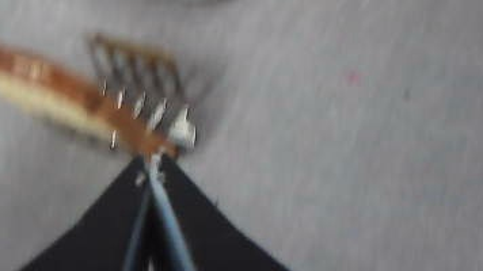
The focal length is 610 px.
- Which way is the bread at (x=40, y=87), left or right of the gripper jaws?
[1] left [2] right
- 1
- how far do I still have to push forward to be even with the bread at (x=40, y=87)
[1] 20cm [2] 11cm [3] 6cm
- 1
